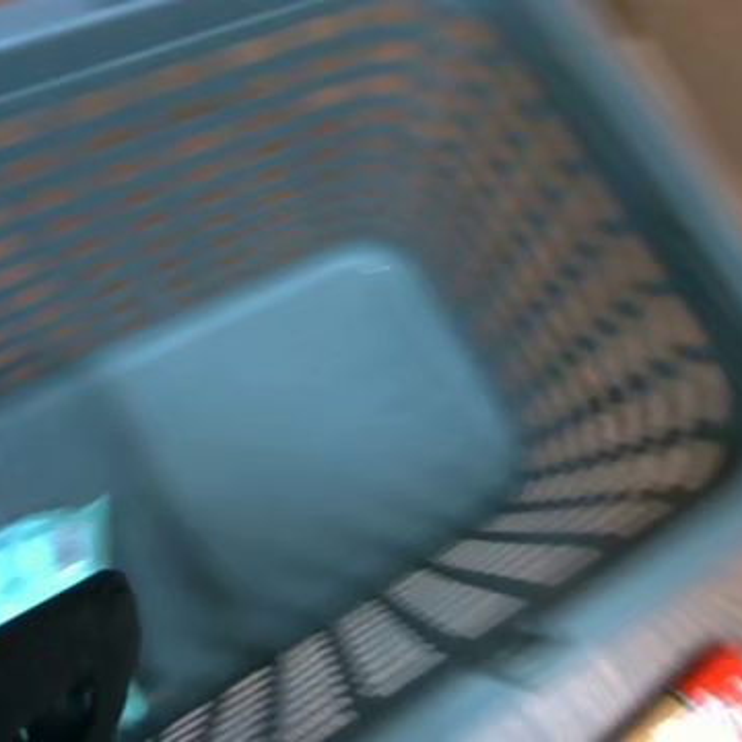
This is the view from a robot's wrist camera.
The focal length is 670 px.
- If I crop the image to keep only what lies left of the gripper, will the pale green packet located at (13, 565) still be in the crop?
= yes
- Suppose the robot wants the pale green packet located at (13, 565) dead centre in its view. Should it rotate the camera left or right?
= left
